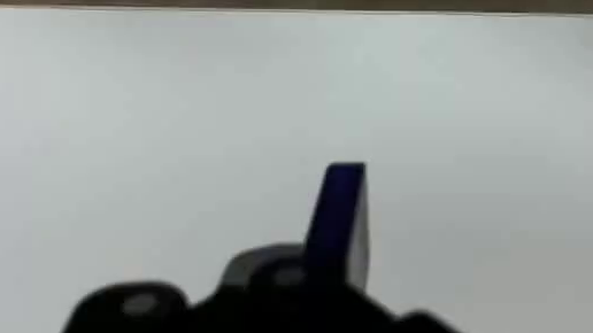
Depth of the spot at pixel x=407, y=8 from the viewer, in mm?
I'd say 1293 millimetres.
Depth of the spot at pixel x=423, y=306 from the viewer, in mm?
I'd say 591 millimetres.
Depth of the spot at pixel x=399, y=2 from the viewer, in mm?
I'd say 1295 millimetres.
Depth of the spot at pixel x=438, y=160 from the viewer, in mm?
I'd say 576 millimetres.
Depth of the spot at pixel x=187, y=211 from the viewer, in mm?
I'd say 617 millimetres.
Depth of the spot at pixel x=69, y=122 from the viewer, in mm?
I'd say 626 millimetres.
